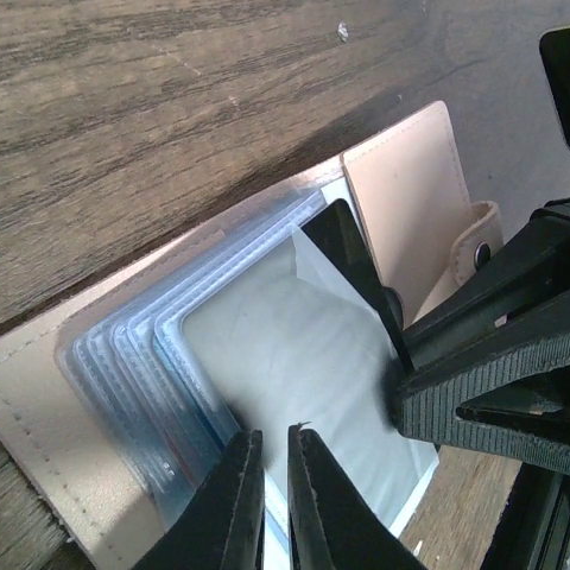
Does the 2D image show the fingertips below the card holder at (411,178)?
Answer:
Yes.
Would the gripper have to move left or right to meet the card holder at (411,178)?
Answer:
The answer is right.
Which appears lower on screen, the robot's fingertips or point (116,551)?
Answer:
Point (116,551) is lower in the 2D image.
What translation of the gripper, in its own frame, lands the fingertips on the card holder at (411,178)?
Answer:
It's 45 mm to the right, 40 mm up and 83 mm forward in the gripper's frame.
